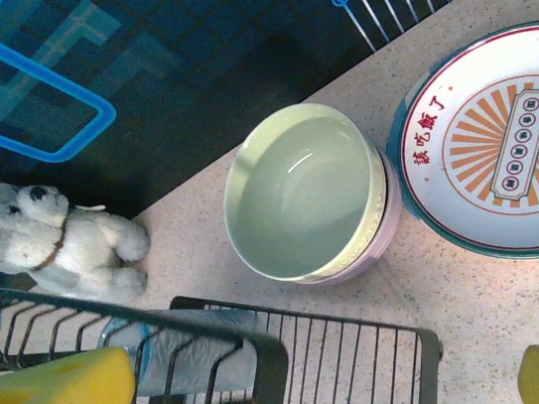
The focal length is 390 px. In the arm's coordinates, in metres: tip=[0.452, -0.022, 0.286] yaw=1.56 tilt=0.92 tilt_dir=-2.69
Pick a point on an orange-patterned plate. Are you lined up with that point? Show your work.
Orange-patterned plate: pixel (521, 140)
Spot straight below the gripper: (491, 358)
Offset right in the picture: about 0.051 m
Offset up in the picture: about 0.172 m
Picture right, in the arm's axes = (cos(yaw), sin(yaw)) = (cos(1.56), sin(1.56)) = (0.011, 1.000)
Picture up, in the arm's axes = (-sin(yaw), cos(yaw)) = (-1.000, 0.011)
Move = offset right * picture right + offset up * picture up = 0.051 * (0.011, 1.000) + 0.172 * (-1.000, 0.011) = (-0.171, 0.053) m
Goal = tip + move = (0.452, -0.022) + (-0.171, 0.053) = (0.281, 0.031) m
Distance to move = sqrt((-0.171)^2 + 0.053^2) = 0.179 m
Lined up (within 0.02 m)? 0.179 >= 0.02, so no
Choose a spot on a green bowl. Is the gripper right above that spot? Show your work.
Green bowl: pixel (303, 193)
Spot straight below the gripper: (491, 358)
Offset right in the picture: about -0.152 m
Offset up in the picture: about 0.161 m
Picture right, in the arm's axes = (cos(yaw), sin(yaw)) = (cos(1.56), sin(1.56)) = (0.011, 1.000)
Picture up, in the arm's axes = (-sin(yaw), cos(yaw)) = (-1.000, 0.011)
Move = offset right * picture right + offset up * picture up = -0.152 * (0.011, 1.000) + 0.161 * (-1.000, 0.011) = (-0.163, -0.150) m
Goal = tip + move = (0.452, -0.022) + (-0.163, -0.150) = (0.289, -0.172) m
Distance to move = sqrt((-0.163)^2 + (-0.150)^2) = 0.222 m
Lined up (within 0.02 m)? 0.222 >= 0.02, so no
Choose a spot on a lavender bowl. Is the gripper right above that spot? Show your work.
Lavender bowl: pixel (382, 242)
Spot straight below the gripper: (491, 358)
Offset right in the picture: about -0.066 m
Offset up in the picture: about 0.094 m
Picture right, in the arm's axes = (cos(yaw), sin(yaw)) = (cos(1.56), sin(1.56)) = (0.011, 1.000)
Picture up, in the arm's axes = (-sin(yaw), cos(yaw)) = (-1.000, 0.011)
Move = offset right * picture right + offset up * picture up = -0.066 * (0.011, 1.000) + 0.094 * (-1.000, 0.011) = (-0.095, -0.065) m
Goal = tip + move = (0.452, -0.022) + (-0.095, -0.065) = (0.357, -0.087) m
Distance to move = sqrt((-0.095)^2 + (-0.065)^2) = 0.115 m
Lined up (within 0.02 m)? 0.115 >= 0.02, so no
